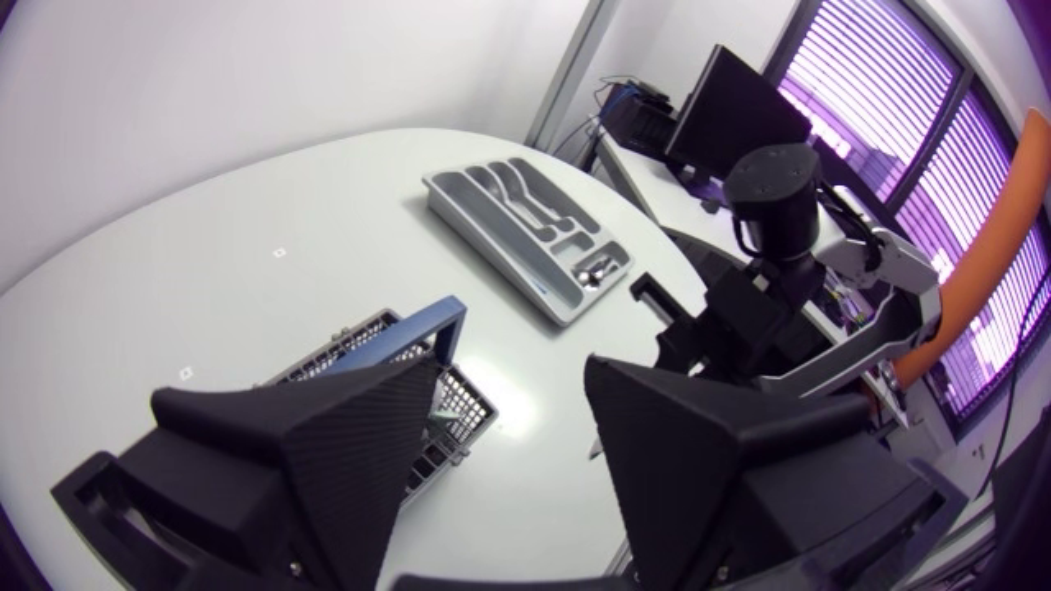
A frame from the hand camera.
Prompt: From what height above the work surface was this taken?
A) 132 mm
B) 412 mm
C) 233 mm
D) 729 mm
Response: B)

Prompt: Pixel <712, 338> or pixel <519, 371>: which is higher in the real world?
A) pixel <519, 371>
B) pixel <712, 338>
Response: B)

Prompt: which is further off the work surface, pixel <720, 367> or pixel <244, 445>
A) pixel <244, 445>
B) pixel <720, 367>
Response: A)

